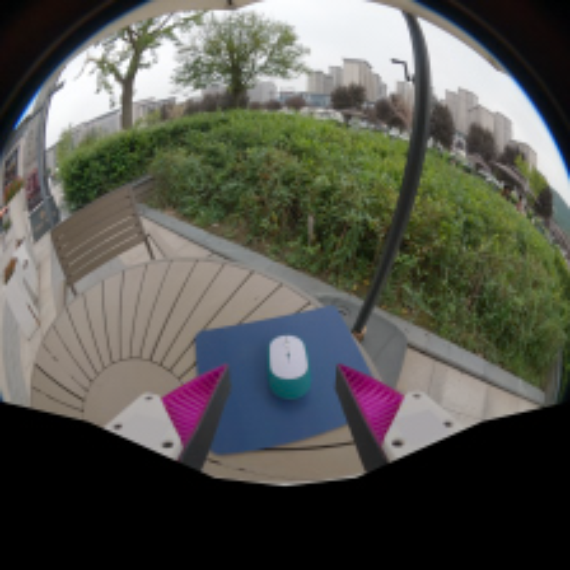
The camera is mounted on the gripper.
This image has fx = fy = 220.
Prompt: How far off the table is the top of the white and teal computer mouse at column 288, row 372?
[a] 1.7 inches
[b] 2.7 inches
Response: [a]

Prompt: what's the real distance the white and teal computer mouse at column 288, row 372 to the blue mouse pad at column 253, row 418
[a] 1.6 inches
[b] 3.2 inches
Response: [b]

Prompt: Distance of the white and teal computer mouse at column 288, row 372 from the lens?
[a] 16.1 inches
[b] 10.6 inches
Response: [b]

